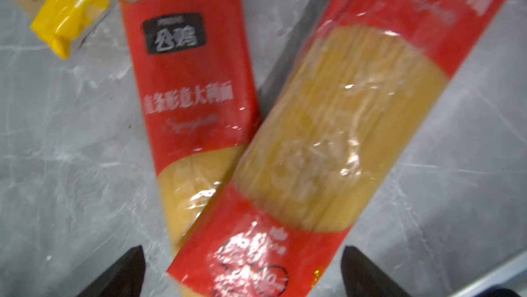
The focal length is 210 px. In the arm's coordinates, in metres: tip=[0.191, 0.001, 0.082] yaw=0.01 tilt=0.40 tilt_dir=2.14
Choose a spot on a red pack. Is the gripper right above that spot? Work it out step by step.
Red pack: pixel (254, 262)
Where the gripper would land: (249, 225)
Offset right in the picture ≈ 0.003 m
Offset up in the picture ≈ -0.021 m
Picture right, in the arm's axes = (cos(yaw), sin(yaw)) = (cos(0.01), sin(0.01)) = (1.000, 0.010)
Picture up, in the arm's axes = (-sin(yaw), cos(yaw)) = (-0.010, 1.000)
Move = offset right * picture right + offset up * picture up = 0.003 * (1.000, 0.010) + (-0.021) * (-0.010, 1.000) = (0.003, -0.021) m
Target = tip + move = (0.191, 0.001) + (0.003, -0.021) = (0.194, -0.020) m
Distance to move = sqrt(0.003^2 + (-0.021)^2) = 0.021 m
Lined up (within 0.02 m)? 0.021 >= 0.02, so no
